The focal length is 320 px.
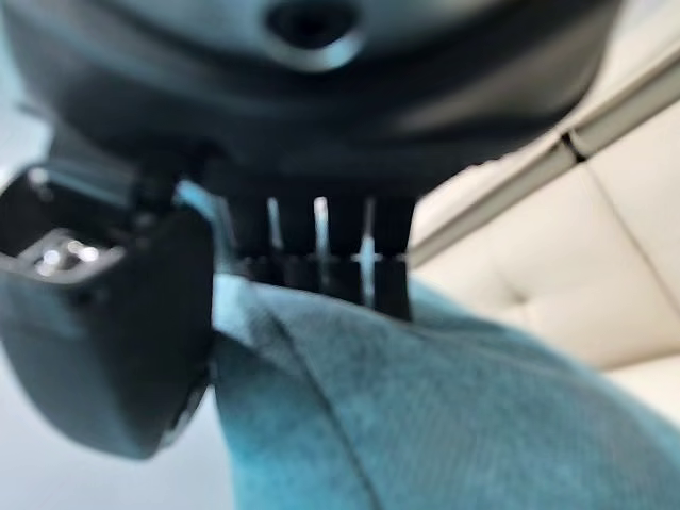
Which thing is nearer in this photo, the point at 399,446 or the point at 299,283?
the point at 399,446

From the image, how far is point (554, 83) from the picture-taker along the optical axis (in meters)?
0.058

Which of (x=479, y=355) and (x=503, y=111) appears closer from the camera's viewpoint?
(x=503, y=111)

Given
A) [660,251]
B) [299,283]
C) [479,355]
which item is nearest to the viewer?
[479,355]

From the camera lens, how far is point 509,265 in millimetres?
645

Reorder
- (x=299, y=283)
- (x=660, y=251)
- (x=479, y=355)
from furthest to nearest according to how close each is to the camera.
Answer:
(x=660, y=251) → (x=299, y=283) → (x=479, y=355)

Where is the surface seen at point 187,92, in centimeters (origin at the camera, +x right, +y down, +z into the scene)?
(-2.3, -2.5, 5.0)

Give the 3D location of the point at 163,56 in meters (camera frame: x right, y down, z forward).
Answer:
(-0.025, -0.028, 0.047)

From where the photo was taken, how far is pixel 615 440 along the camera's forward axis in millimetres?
74

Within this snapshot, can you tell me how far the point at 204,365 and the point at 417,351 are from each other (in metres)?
0.053

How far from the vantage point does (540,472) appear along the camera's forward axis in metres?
0.070

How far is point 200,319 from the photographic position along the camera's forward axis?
0.233ft

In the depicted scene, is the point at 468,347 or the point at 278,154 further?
the point at 468,347

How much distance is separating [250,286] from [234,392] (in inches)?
1.15

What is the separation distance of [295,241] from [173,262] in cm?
4.9

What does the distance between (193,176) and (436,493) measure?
0.269 ft

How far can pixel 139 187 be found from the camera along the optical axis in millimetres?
57

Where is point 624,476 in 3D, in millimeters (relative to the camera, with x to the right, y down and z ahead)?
(64, 50, 69)

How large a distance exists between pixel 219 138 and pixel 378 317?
58mm

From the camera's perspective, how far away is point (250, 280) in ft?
0.332

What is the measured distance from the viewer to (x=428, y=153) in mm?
67

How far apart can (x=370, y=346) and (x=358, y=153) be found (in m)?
0.047

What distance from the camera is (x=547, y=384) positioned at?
0.080 m
